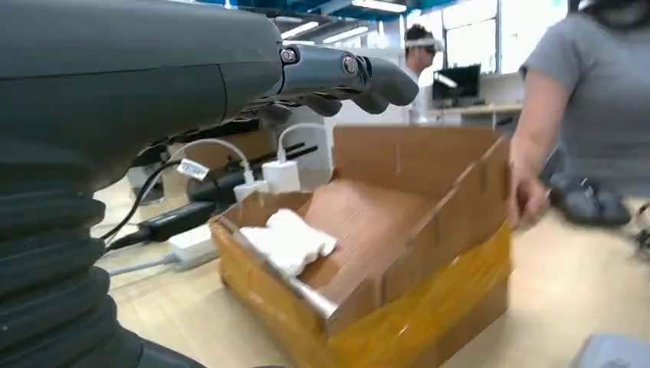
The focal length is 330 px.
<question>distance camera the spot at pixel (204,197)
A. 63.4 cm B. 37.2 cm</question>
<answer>A</answer>
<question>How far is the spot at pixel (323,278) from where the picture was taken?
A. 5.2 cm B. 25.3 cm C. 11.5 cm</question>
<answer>B</answer>
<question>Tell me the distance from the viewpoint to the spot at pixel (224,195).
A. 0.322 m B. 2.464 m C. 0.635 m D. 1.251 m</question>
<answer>C</answer>
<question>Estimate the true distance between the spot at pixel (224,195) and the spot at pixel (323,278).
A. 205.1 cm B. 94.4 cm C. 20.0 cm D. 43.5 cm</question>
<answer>D</answer>
